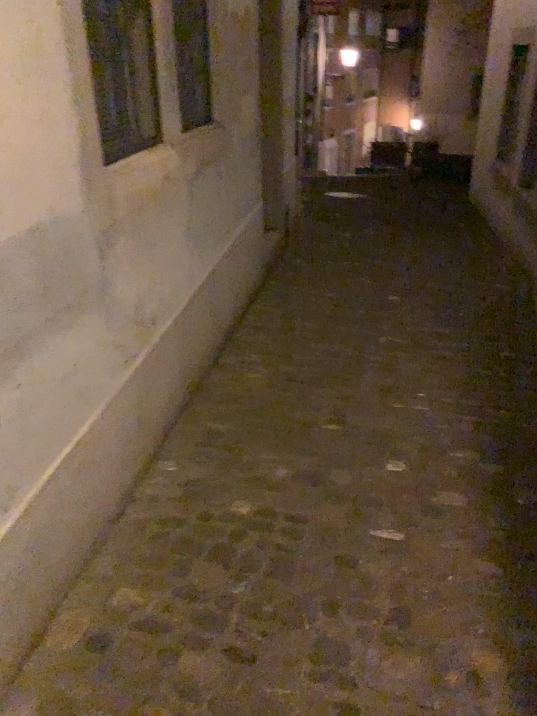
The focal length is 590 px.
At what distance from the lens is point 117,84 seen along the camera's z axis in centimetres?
192

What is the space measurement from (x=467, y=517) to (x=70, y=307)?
1.41 meters

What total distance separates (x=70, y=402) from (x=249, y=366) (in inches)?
61.3

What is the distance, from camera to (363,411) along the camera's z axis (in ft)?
8.75

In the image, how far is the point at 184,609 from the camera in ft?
5.27

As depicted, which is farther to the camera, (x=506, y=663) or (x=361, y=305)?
(x=361, y=305)

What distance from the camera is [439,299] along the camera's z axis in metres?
4.16

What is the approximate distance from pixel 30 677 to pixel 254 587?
0.61 m

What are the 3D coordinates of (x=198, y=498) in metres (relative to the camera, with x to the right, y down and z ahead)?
(-0.24, 0.51, 2.07)

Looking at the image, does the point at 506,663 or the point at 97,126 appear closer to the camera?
the point at 506,663

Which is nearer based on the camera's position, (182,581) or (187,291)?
(182,581)

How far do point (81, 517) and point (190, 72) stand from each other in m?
2.08

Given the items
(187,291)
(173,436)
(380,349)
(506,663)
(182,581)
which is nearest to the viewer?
(506,663)

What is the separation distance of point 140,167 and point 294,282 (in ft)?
8.66

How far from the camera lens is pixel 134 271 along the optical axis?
80.0 inches

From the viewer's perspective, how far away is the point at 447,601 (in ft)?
5.37

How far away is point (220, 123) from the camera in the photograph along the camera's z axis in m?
3.18

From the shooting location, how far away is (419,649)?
58.9 inches

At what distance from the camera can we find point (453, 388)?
2.85 meters

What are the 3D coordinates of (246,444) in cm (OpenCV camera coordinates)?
(-9, 38, 240)

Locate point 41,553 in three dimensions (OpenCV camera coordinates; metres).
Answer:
(-0.57, 0.51, 1.49)

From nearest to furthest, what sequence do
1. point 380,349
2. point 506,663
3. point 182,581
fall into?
point 506,663, point 182,581, point 380,349

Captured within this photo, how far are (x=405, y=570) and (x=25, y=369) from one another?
1.20m
